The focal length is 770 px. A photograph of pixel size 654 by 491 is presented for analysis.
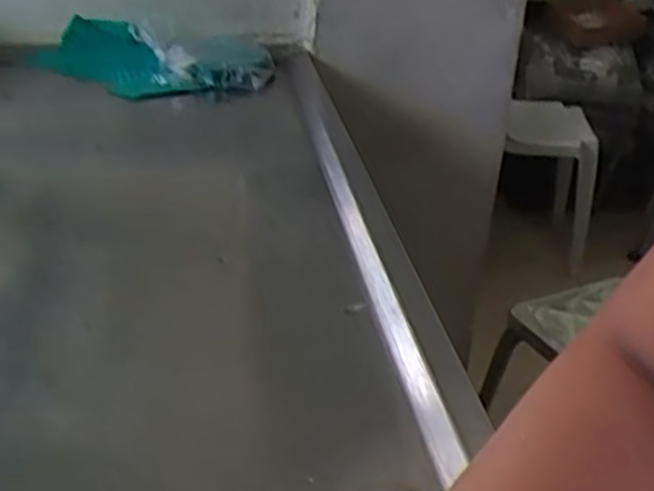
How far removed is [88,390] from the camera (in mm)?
448

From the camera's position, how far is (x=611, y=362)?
0.893 feet

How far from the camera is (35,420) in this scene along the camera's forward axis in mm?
423

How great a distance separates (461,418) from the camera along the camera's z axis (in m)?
0.42

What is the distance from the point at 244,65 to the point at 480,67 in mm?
386

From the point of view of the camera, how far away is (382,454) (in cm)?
42.1

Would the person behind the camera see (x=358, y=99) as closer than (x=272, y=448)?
No

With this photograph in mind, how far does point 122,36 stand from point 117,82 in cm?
5.7

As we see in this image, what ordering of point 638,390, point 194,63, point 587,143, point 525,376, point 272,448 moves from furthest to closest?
1. point 587,143
2. point 525,376
3. point 194,63
4. point 272,448
5. point 638,390

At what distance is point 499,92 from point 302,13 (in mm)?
347

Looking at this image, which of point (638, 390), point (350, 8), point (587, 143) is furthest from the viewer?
point (587, 143)

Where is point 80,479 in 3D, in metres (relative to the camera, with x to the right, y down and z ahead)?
(-0.126, 0.119, 0.391)

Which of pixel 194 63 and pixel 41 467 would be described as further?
pixel 194 63

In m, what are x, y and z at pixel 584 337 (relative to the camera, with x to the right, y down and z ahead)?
(0.098, 0.035, 0.291)

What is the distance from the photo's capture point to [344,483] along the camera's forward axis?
39.3cm

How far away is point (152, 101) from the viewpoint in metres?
0.91

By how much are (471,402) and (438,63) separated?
746mm

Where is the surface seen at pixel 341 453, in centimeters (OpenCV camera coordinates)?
(0.8, 11.7, 43.1)

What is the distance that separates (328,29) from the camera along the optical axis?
0.99 meters

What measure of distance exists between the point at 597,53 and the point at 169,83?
6.747ft

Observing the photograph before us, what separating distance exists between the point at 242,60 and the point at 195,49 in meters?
0.06

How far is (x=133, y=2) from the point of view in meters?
0.94

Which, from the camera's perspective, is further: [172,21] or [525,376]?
[525,376]
